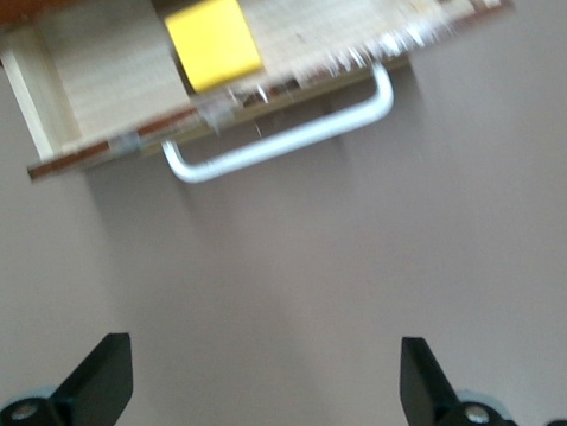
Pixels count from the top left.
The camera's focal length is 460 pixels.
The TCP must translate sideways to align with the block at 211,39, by 46 mm to the left.
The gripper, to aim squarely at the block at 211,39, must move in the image up.
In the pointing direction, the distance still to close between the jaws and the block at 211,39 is 153 mm.
